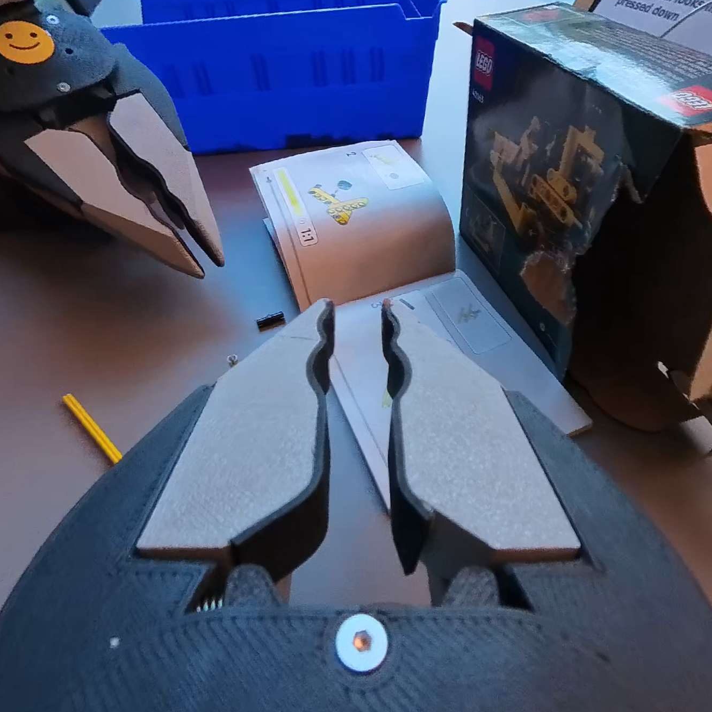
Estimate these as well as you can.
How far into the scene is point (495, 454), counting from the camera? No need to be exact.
8 cm

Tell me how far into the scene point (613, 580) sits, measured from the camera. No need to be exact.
6 cm

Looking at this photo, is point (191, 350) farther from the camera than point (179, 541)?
yes

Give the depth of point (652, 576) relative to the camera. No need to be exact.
6 cm

